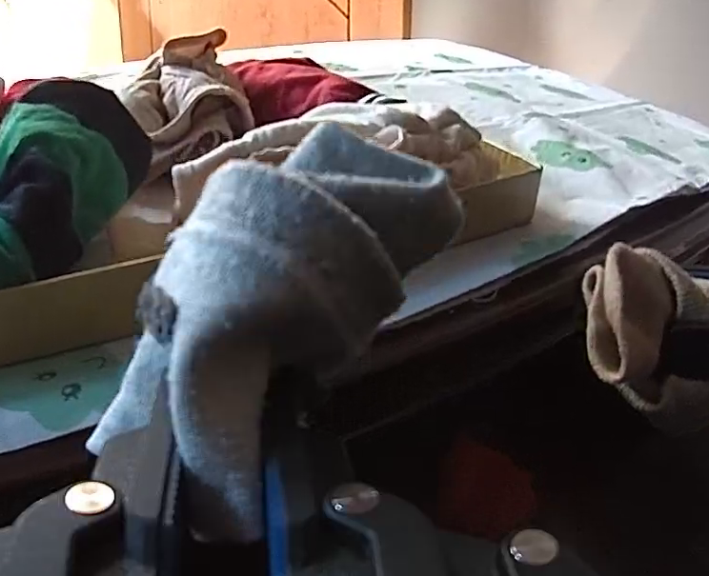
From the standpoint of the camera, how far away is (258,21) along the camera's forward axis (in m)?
1.13

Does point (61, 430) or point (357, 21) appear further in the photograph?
point (357, 21)

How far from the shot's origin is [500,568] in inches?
2.90

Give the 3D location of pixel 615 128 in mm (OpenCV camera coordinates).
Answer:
(255, -143, 505)

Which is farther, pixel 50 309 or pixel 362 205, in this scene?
pixel 50 309

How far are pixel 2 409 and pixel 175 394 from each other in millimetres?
102

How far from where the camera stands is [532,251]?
0.27m

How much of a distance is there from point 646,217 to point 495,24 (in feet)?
2.70

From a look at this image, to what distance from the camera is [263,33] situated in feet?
3.74

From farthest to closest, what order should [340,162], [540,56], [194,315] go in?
[540,56]
[340,162]
[194,315]

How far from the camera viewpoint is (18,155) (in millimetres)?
188

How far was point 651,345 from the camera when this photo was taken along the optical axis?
0.526 feet

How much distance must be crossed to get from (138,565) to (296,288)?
0.05 meters

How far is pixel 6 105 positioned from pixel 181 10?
106.5 centimetres

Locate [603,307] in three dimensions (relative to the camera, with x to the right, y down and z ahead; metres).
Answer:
(0.075, 0.007, 0.163)

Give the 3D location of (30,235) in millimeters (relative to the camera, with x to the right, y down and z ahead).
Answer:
(-109, -17, 176)

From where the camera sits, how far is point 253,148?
0.22 m

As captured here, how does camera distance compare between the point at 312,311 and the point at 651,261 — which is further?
the point at 651,261

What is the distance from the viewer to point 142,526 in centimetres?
7.5

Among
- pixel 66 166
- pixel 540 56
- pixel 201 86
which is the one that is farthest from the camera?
pixel 540 56

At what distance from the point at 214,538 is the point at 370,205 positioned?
6.6 centimetres

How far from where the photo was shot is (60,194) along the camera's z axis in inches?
7.45

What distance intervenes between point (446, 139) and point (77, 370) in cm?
19.1
